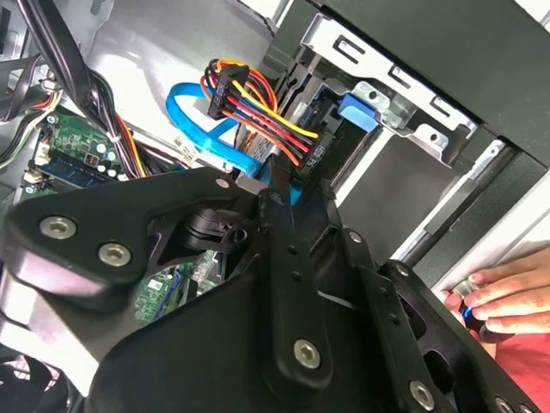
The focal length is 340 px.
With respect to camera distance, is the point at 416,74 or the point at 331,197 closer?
the point at 416,74

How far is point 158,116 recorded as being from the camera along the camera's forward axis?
0.300 metres

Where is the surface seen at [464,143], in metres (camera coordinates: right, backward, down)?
(0.083, -0.147, -0.026)

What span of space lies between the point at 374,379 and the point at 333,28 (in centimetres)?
11.2

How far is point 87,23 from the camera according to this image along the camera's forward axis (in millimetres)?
209

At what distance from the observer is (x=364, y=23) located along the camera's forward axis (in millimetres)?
117

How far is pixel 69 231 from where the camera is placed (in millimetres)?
69

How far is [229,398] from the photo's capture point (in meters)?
0.058

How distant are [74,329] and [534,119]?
0.171m

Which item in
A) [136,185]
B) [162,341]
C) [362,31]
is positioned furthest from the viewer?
[362,31]

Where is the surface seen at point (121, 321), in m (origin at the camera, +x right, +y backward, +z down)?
(-0.031, -0.070, 0.024)

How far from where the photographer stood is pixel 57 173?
27.4cm

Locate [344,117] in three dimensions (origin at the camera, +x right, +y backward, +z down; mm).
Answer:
(32, -155, -39)

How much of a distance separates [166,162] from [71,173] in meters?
0.088

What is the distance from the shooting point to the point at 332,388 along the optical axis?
68mm

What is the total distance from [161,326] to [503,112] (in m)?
0.146

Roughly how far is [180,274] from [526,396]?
30.8 centimetres

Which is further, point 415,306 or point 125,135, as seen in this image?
point 125,135

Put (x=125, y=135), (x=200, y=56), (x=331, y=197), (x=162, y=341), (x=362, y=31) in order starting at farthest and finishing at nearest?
(x=200, y=56) → (x=125, y=135) → (x=331, y=197) → (x=362, y=31) → (x=162, y=341)

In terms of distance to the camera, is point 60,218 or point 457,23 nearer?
point 60,218

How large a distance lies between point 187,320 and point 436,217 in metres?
0.136

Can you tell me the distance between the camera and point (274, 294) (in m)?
0.076

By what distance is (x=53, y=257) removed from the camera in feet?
0.207
